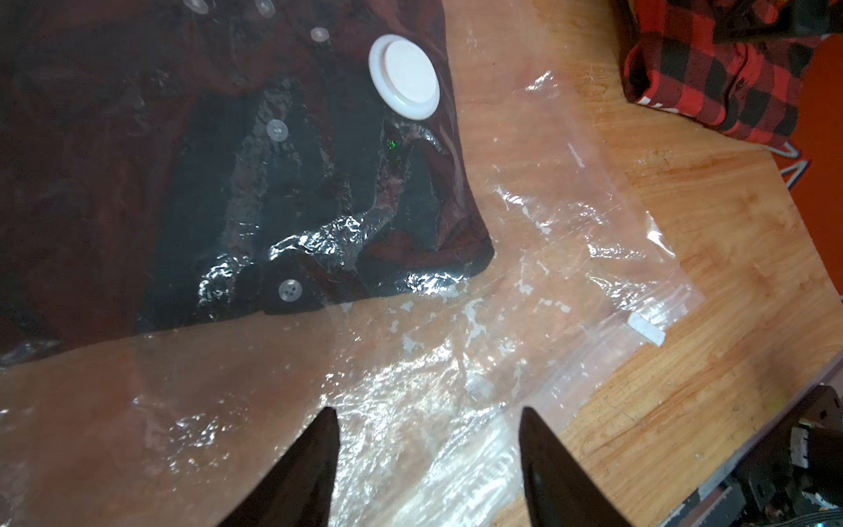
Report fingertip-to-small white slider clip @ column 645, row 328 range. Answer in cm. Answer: 26.8
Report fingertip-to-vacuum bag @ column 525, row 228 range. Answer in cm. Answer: 19.2
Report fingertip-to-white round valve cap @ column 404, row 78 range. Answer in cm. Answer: 17.6
